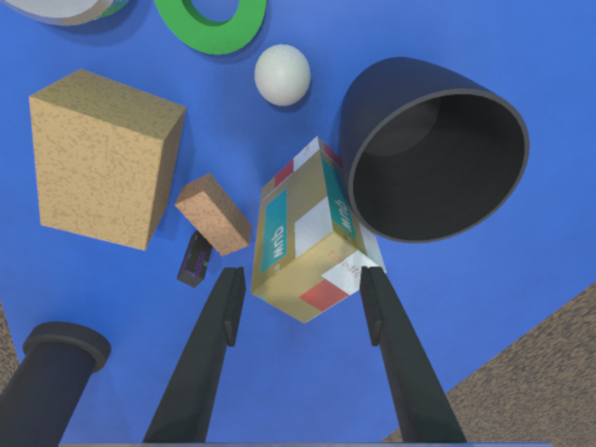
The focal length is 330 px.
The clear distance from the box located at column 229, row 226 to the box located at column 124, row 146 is 0.009 m.
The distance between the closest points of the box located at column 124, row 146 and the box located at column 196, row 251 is 0.033 m.
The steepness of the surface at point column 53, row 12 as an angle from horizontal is 2 degrees.
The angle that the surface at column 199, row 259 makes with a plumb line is 0 degrees.
